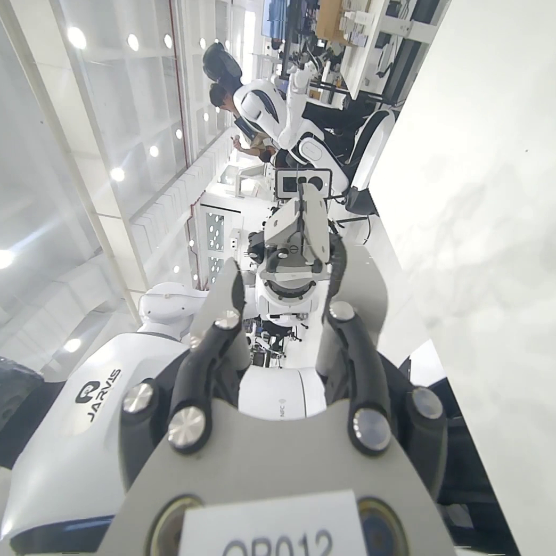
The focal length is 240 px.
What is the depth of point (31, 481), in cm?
29.0
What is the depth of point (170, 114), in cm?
480.0
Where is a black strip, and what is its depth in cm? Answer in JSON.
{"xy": [259, 93], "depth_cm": 143.4}
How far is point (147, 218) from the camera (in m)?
4.456
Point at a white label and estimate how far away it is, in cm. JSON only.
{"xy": [320, 525], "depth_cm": 4.4}
